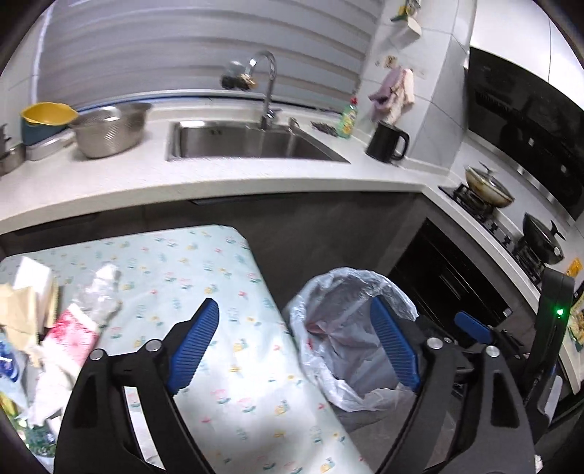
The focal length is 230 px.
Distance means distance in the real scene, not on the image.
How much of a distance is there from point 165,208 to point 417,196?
96.6 cm

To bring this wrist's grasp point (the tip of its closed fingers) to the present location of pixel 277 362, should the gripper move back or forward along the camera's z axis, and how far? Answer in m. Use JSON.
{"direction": "forward", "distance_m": 0.121}

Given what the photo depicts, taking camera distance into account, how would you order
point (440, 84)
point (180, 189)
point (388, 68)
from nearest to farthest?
point (180, 189) → point (440, 84) → point (388, 68)

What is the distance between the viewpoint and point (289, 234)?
0.68 meters

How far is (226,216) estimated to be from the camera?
0.52 meters

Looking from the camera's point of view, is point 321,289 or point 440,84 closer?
point 321,289

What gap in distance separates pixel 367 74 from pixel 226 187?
1.10 metres

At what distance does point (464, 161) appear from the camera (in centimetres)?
106.4

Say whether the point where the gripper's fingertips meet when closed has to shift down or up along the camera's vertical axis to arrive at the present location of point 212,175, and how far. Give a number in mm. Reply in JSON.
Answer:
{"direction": "up", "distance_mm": 163}

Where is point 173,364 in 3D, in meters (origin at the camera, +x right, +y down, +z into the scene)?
(-0.045, 0.048, 0.066)

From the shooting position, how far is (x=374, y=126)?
1017 millimetres

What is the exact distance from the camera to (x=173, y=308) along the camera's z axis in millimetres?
271

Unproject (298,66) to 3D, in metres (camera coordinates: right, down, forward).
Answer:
(0.028, -0.819, 0.850)

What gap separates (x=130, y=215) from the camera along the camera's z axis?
15.13 inches

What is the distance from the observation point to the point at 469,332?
174 millimetres

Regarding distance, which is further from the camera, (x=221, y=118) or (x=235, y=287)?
(x=221, y=118)

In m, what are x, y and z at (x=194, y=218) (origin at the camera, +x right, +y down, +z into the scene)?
(-0.221, -0.042, 0.472)

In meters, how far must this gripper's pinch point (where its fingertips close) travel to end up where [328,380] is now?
0.18

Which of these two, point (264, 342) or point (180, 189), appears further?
point (180, 189)

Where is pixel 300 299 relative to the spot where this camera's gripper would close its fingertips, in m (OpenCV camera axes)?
(0.011, 0.056, 0.187)

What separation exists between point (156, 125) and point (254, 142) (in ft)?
1.38

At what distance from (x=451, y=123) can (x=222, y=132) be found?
3.818 ft

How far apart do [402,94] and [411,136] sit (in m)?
0.21

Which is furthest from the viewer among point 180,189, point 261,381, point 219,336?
point 180,189

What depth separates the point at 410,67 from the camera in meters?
0.73

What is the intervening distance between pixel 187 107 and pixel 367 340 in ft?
3.33

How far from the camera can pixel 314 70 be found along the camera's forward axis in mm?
896
